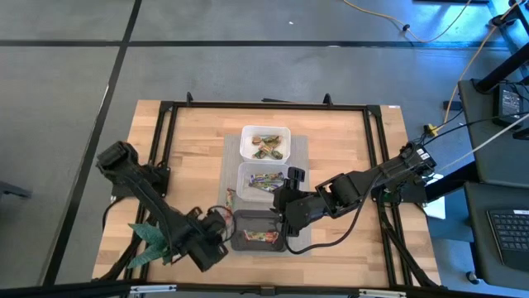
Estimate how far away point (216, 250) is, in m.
0.779
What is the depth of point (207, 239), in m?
0.776
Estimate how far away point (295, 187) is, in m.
0.715
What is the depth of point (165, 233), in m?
0.640
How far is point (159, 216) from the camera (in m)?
0.645
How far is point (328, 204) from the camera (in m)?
0.583
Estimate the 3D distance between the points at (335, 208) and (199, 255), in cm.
35.9
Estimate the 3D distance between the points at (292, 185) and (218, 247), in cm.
29.3
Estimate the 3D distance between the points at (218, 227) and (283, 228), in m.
0.209
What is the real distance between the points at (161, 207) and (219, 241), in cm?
23.6
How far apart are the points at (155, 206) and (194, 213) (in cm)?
20.4
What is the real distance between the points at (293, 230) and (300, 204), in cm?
14.3
